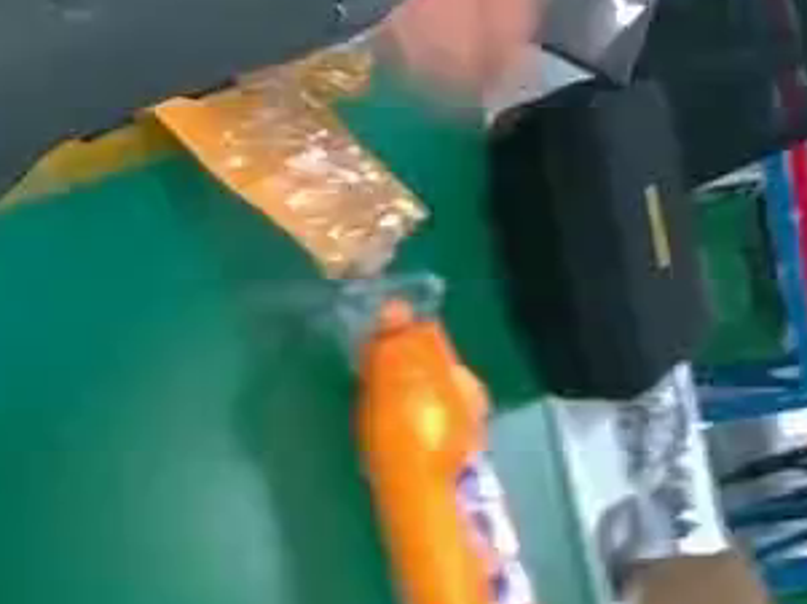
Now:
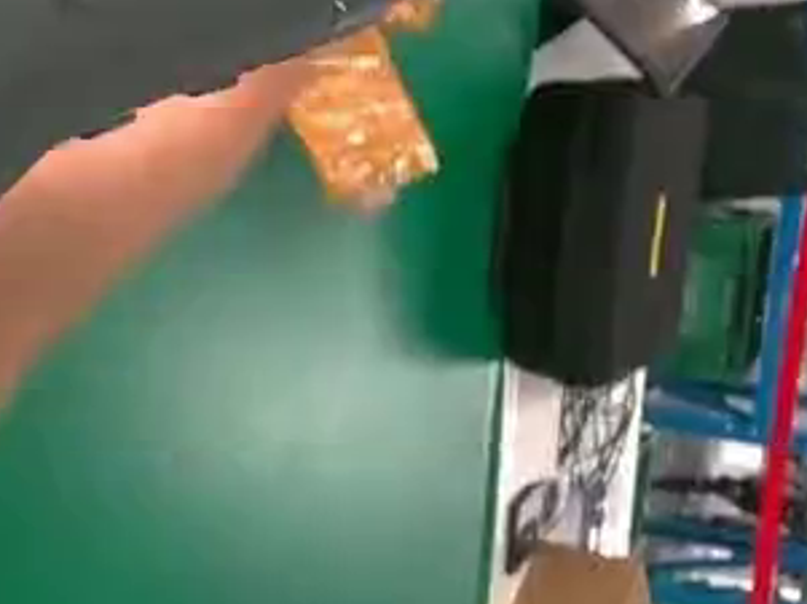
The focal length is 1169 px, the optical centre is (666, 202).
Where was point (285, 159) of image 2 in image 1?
[269, 259]
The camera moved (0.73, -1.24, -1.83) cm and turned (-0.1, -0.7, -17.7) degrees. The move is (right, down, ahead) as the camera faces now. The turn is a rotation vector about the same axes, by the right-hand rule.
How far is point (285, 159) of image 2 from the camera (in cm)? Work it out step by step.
Match in image 1: (269, 259)
Lens distortion: small
Without the rotation = (269, 259) rotated by (0.1, 0.7, 17.7) degrees = (286, 136)
Shift in y = 136 - 159 = -23 px
Pixels from centre = 136 - 202 = -66 px
Depth = (focal length * move down - pixels from centre * move ahead) / shift = (1169 * (-1.24) - (-66) * (-1.83)) / (-23) = (-1449.56 - 120.78) / (-23) = -1570.34 / (-23) = 68.3 cm
